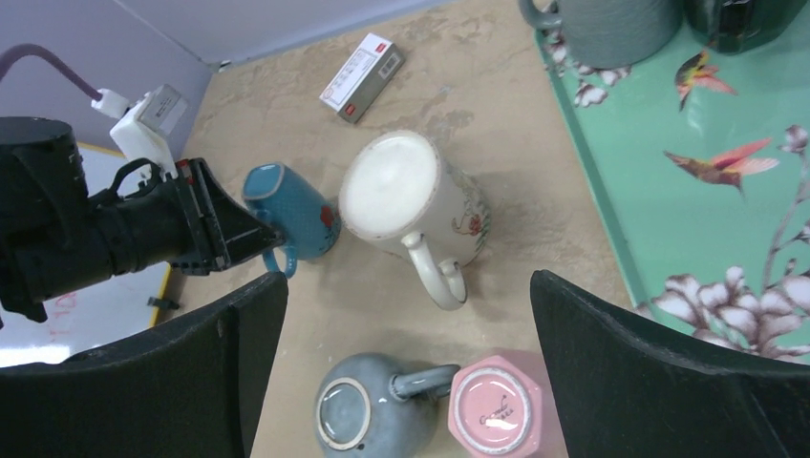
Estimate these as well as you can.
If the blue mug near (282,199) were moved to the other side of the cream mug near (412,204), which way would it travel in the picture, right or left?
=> Right.
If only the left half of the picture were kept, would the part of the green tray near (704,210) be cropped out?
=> Yes.
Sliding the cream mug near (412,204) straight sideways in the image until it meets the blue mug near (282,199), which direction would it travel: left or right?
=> Left.
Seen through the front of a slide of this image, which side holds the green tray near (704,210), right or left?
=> Right.
